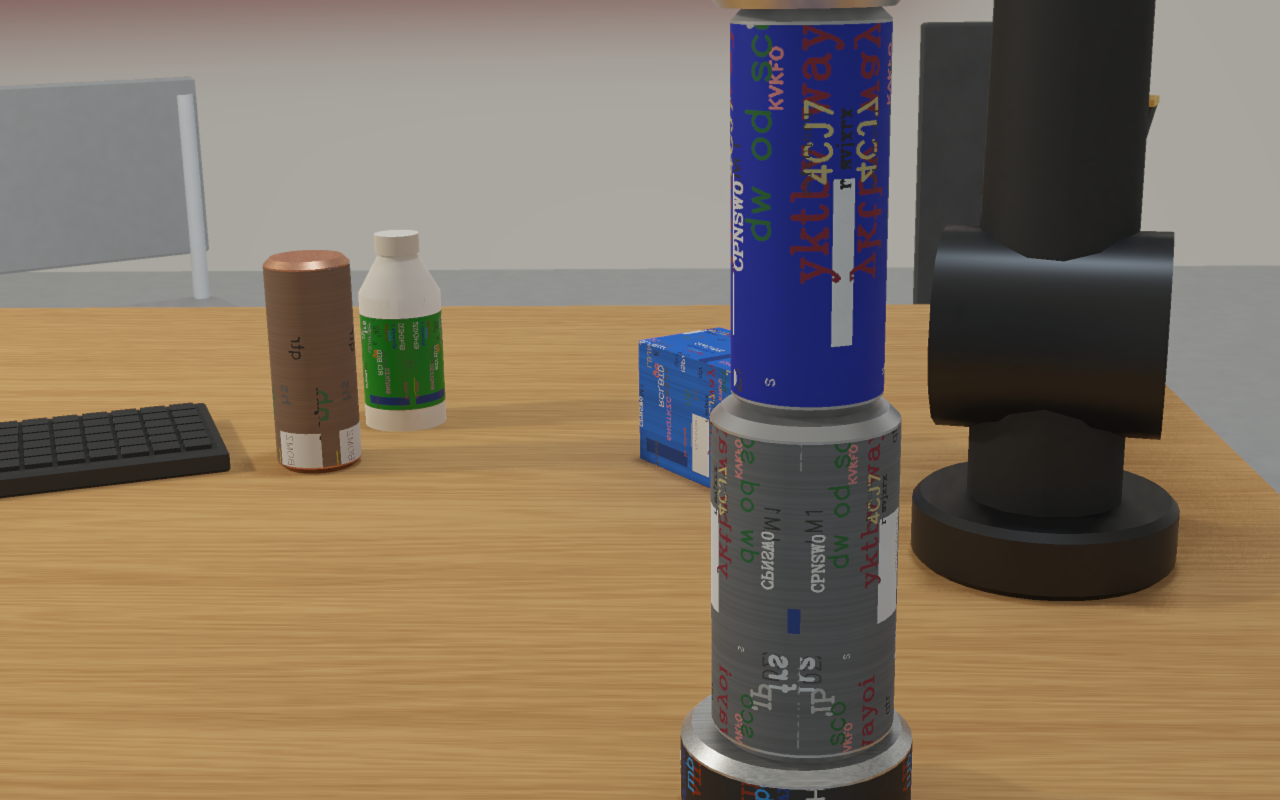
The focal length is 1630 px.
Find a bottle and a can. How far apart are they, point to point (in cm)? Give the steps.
Bottle: pixel (401, 338), depth ~ 109.4 cm
Can: pixel (312, 360), depth ~ 99.8 cm
Offset across the image ~ 4.4 cm
Depth offset = 109.4 - 99.8 = 9.6 cm
Distance = sqrt(offset across the image**2 + depth offset**2) = sqrt(4.4**2 + 9.6**2) = 10.6 cm
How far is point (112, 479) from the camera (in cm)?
100.1
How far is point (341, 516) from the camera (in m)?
0.94
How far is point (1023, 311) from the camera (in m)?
0.78
